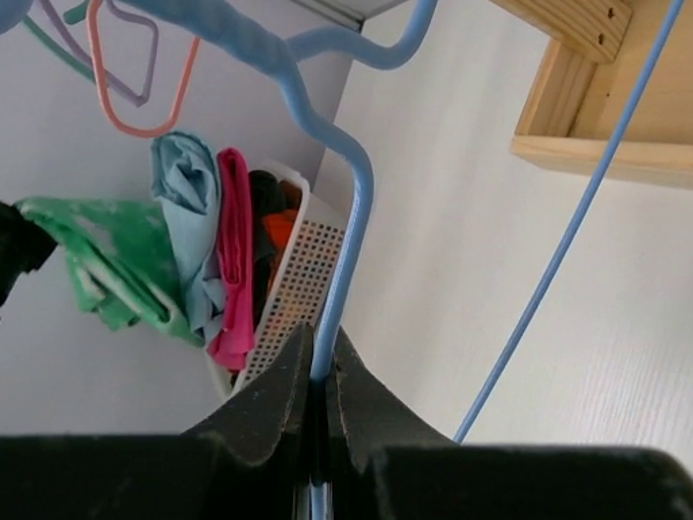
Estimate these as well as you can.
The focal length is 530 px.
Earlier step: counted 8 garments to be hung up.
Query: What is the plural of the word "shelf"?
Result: The plural of "shelf" is "shelves".
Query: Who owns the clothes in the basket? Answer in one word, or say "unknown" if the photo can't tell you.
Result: Unknown
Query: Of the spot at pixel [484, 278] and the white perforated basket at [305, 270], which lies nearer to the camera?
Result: the spot at pixel [484, 278]
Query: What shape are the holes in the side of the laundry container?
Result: They look like small squares arranged in a grid.
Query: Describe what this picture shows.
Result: A black gripper holds a blue hanger, with a white basket of colourful folded fabric, more hangers and a wooden frame in view beyond it.
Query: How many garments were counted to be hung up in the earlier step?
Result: 8 garments
